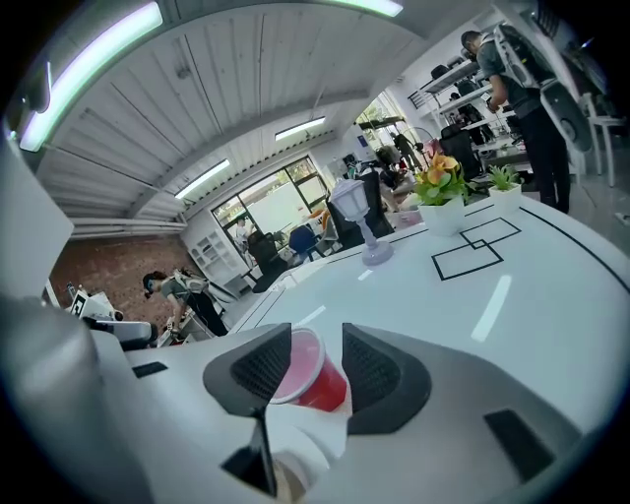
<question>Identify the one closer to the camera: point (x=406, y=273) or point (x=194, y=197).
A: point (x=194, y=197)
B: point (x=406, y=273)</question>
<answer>B: point (x=406, y=273)</answer>
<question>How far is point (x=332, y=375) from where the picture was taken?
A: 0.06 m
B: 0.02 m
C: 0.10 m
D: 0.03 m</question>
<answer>C: 0.10 m</answer>
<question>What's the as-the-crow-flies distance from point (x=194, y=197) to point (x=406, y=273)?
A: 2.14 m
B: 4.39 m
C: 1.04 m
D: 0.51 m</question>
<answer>B: 4.39 m</answer>
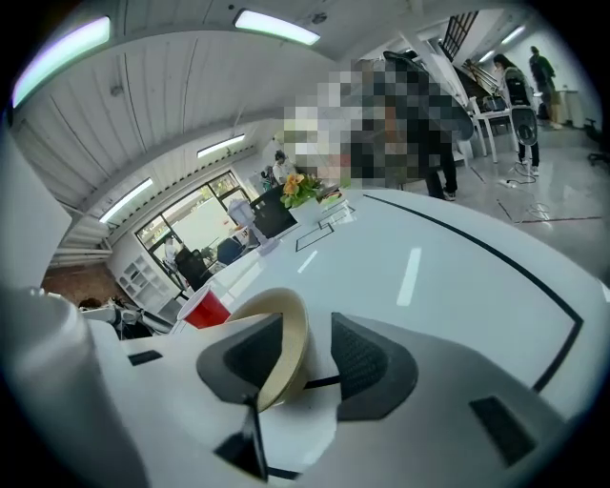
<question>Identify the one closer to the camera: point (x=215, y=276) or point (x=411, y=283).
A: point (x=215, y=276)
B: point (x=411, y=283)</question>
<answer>B: point (x=411, y=283)</answer>
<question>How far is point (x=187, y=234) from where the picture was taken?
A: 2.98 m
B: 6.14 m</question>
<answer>A: 2.98 m</answer>
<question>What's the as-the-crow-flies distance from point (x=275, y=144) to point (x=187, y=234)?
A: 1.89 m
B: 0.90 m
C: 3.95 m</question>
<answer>C: 3.95 m</answer>
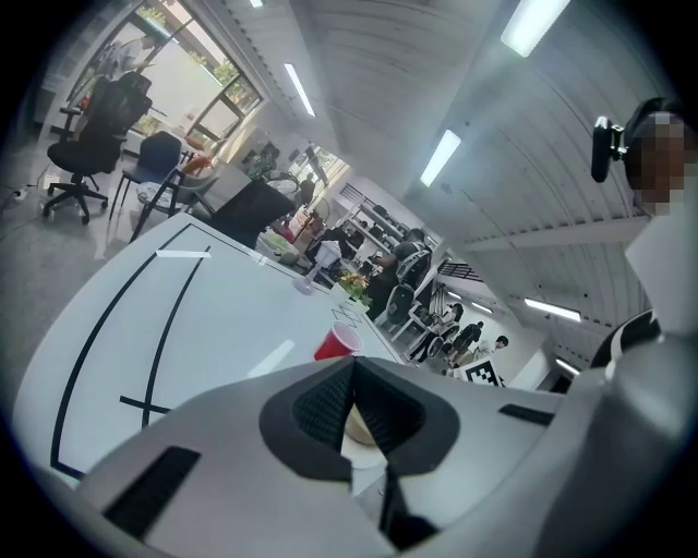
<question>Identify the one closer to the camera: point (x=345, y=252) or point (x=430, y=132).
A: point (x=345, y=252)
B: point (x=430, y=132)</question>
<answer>B: point (x=430, y=132)</answer>
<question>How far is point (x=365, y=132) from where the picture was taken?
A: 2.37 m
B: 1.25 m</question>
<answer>A: 2.37 m</answer>
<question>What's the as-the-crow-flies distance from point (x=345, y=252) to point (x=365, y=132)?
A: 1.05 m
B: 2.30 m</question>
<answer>B: 2.30 m</answer>
